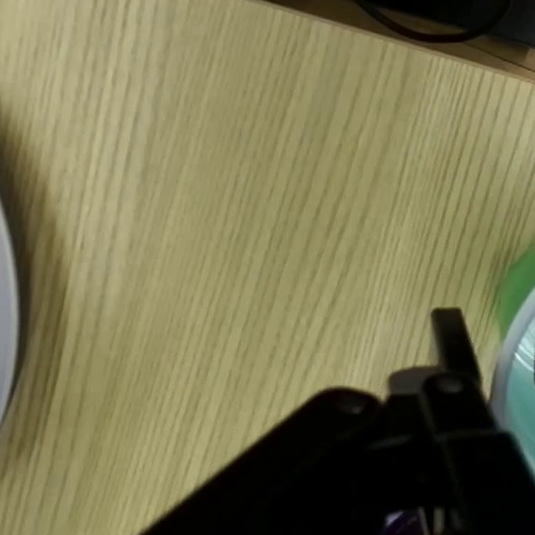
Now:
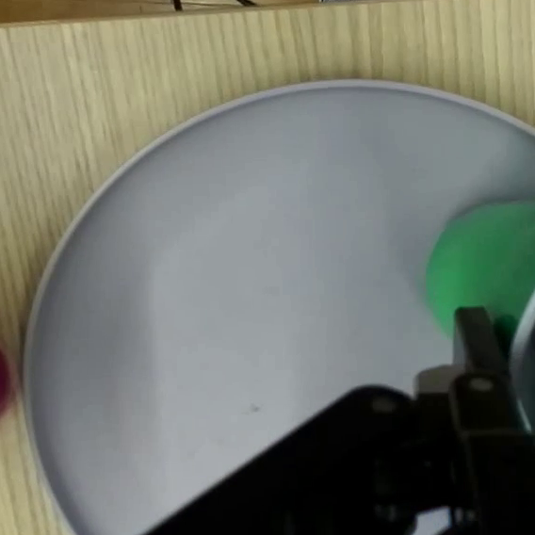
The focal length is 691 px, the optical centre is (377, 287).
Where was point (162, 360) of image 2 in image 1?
out of view
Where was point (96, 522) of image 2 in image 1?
out of view
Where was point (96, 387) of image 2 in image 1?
out of view
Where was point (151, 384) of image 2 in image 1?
out of view
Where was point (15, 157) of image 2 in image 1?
out of view
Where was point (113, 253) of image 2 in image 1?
out of view
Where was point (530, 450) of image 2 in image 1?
on the gripper
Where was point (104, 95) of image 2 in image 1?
out of view
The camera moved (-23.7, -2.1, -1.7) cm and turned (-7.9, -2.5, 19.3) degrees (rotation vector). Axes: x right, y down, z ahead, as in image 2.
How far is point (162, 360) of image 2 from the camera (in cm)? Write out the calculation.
Match in image 1: out of view, so can't triangulate
Estimated depth: about 29.1 cm
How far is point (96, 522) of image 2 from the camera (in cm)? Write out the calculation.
Match in image 1: out of view, so can't triangulate
Estimated depth: about 30.6 cm
